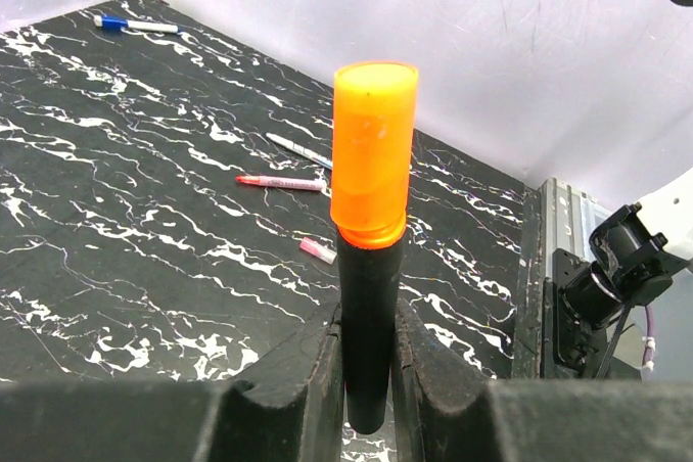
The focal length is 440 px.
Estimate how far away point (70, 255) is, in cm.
37.1
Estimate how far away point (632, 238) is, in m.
0.460
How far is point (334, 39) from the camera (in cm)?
71.4
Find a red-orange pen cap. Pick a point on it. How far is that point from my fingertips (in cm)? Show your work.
Where the fingertips would meet: pixel (368, 302), depth ≈ 14.9 cm
Red-orange pen cap: pixel (375, 86), depth ≈ 7.8 cm
Forward = object depth − fingertip depth = 7.8 − 14.9 = -7.1 cm
Right of the fingertips ≈ 0.2 cm
Down from the fingertips ≈ -4.7 cm
Distance = √(forward² + right² + down²) = √((-7.1)² + 0.2² + (-4.7)²) = 8.5 cm
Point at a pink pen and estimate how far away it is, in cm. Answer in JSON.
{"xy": [264, 181], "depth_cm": 50.7}
